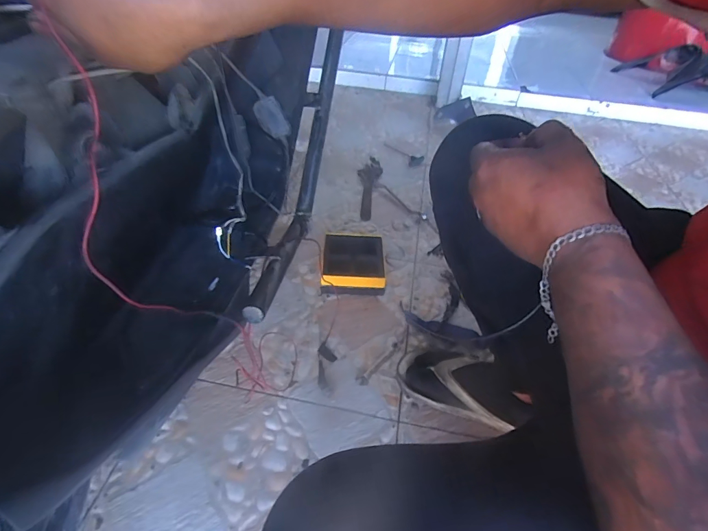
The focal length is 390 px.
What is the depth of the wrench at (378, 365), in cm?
72.6
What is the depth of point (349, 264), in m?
0.894
